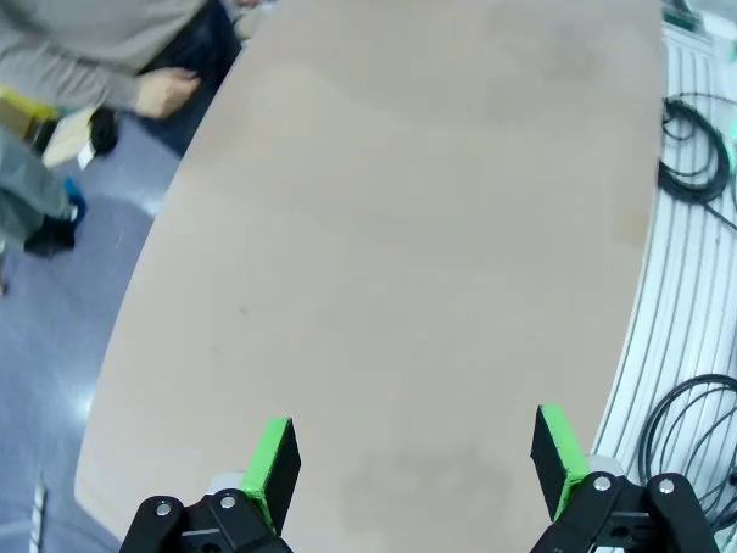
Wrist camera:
Input: please estimate depth for the bare tan tabletop at (430, 224)
A rough figure will do. Spell it out.
Output: four hundred sixty-five millimetres
Input: the depth at the spot at pixel (726, 374)? A rough figure will do. Spell it out.
Output: four hundred sixty-eight millimetres
Input: Checking: how far is the spot at pixel (671, 291) from my camera right now? A rough figure will do. Spell it out.
Output: five hundred nineteen millimetres
Input: How far does the spot at pixel (77, 252) lie from the point of view of this shot? A rough figure will do. Spell it out.
Output: one thousand six hundred seventy millimetres
Input: What's the camera depth reading for the spot at pixel (77, 183)? A rough figure will do. Spell it out.
Output: one thousand seven hundred seventy-two millimetres
Input: Tell me how far into the scene the spot at pixel (389, 335) sits, measured from the camera. A rough figure will do. Spell it out.
Output: four hundred forty-seven millimetres
Input: what depth is the spot at pixel (66, 301) at
A rough figure will do. Spell it out.
Output: one thousand six hundred twenty-one millimetres
Input: For this image, determine the depth of the spot at pixel (635, 368). A rough figure will do. Spell it out.
Output: five hundred nine millimetres
